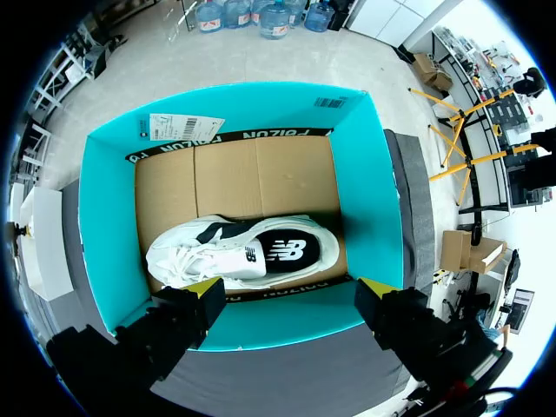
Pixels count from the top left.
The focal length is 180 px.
<question>Point x=136, y=245 closer than 40cm to the lens?
a) No
b) Yes</question>
<answer>b</answer>
<question>What distance separates point x=416, y=233 from the teal shoebox at x=374, y=200?
a) 50.7cm
b) 98.2cm
c) 13.5cm
d) 26.2cm</question>
<answer>d</answer>
<question>Depth to point x=402, y=200, please.
a) 137.6cm
b) 36.7cm
c) 71.1cm
d) 19.0cm</question>
<answer>b</answer>
<question>Tell me the distance between the camera and the teal shoebox at x=374, y=200.
a) 22.2cm
b) 34.8cm</question>
<answer>a</answer>
<question>what depth is point x=377, y=215 at
a) 45.1cm
b) 22.0cm
c) 31.5cm
d) 15.4cm</question>
<answer>b</answer>
<question>Compared with point x=281, y=264, is point x=416, y=233 closer to the camera?
a) No
b) Yes</question>
<answer>a</answer>
<question>how far away is point x=328, y=280 from the camera in this shot
a) 31.4cm
b) 4.8cm
c) 9.0cm
d) 16.8cm</question>
<answer>a</answer>
